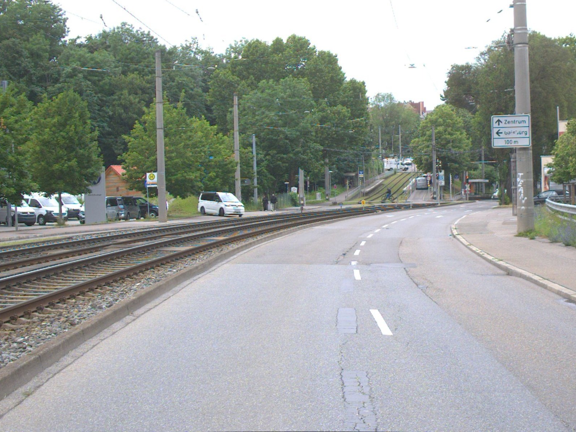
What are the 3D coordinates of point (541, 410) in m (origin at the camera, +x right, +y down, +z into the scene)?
(1.84, 1.40, 8.91)

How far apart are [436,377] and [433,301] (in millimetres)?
8064

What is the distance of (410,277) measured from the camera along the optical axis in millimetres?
24141

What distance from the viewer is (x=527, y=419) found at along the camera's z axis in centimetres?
853

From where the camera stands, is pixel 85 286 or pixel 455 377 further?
pixel 85 286

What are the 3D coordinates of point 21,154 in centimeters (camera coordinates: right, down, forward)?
(-1296, -297, 6019)

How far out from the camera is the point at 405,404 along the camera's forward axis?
29.5 feet

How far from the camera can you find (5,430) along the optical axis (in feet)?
26.0

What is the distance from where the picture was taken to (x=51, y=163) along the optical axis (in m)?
72.7

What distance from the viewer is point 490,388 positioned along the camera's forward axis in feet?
32.9

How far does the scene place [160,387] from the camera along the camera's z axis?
9628mm

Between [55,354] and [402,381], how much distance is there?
2.98 metres

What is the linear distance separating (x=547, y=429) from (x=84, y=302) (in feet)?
34.9

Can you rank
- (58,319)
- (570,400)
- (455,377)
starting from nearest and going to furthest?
(570,400) → (455,377) → (58,319)

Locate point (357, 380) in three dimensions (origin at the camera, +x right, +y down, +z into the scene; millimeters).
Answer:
(577, 1356, 10247)

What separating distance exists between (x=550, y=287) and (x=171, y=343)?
9.72 metres

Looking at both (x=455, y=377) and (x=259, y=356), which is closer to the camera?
(x=455, y=377)

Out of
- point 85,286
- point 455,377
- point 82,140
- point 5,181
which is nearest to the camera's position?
point 455,377

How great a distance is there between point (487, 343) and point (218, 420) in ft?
17.4

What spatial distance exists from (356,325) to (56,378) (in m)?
5.11

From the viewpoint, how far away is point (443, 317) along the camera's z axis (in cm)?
1584

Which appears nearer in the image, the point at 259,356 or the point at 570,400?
the point at 570,400

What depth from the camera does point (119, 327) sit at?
45.6ft
